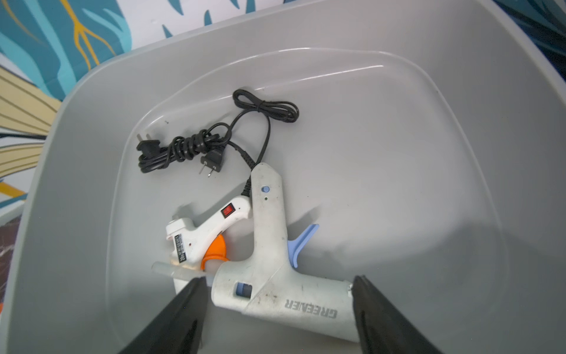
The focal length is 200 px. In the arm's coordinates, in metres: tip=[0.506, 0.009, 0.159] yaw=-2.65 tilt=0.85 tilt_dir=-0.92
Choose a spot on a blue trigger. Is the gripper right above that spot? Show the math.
Blue trigger: at (295, 248)
Spot straight below the gripper: (297, 272)
Offset right in the picture ≈ -0.002 m
Offset up in the picture ≈ 0.019 m
Picture right, in the arm's axes = (cos(yaw), sin(yaw)) = (cos(-2.65), sin(-2.65)) = (-0.882, -0.472)
Picture up, in the arm's axes = (-sin(yaw), cos(yaw)) = (0.472, -0.882)
Move = offset right · picture right + offset up · picture up = -0.002 · (-0.882, -0.472) + 0.019 · (0.472, -0.882) = (0.011, -0.016) m
Target = tip + move = (0.506, 0.009) + (0.011, -0.016) = (0.517, -0.007) m
Length of the move = √(0.011² + (-0.016)²) = 0.019 m
Lined up (within 0.02 m)? 0.019 < 0.02, so yes
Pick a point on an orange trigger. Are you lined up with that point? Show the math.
Orange trigger: at (217, 248)
Spot straight below the gripper: (297, 272)
Offset right in the picture ≈ -0.092 m
Offset up in the picture ≈ 0.020 m
Picture right, in the arm's axes = (cos(yaw), sin(yaw)) = (cos(-2.65), sin(-2.65)) = (-0.882, -0.472)
Picture up, in the arm's axes = (-sin(yaw), cos(yaw)) = (0.472, -0.882)
Move = offset right · picture right + offset up · picture up = -0.092 · (-0.882, -0.472) + 0.020 · (0.472, -0.882) = (0.091, 0.026) m
Target = tip + move = (0.506, 0.009) + (0.091, 0.026) = (0.597, 0.035) m
Length of the move = √(0.091² + 0.026²) = 0.095 m
Lined up (within 0.02 m)? 0.095 ≥ 0.02, so no
